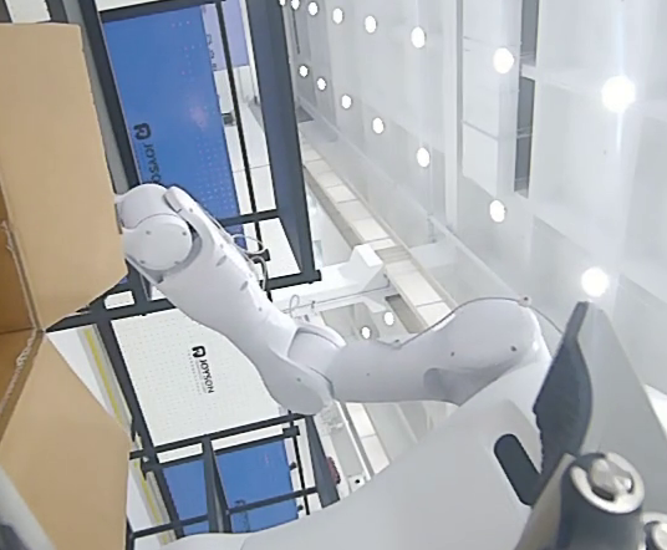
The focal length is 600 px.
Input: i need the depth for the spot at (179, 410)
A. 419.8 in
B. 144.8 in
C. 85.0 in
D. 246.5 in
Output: B.
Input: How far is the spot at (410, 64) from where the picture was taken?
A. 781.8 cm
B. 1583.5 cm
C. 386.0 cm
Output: A.
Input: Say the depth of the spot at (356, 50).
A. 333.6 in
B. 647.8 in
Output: A.
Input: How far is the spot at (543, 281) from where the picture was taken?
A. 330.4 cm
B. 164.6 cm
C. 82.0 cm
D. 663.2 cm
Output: D.
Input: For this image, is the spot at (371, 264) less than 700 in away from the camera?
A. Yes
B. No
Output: A.
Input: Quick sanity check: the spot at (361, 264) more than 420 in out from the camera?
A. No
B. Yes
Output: A.
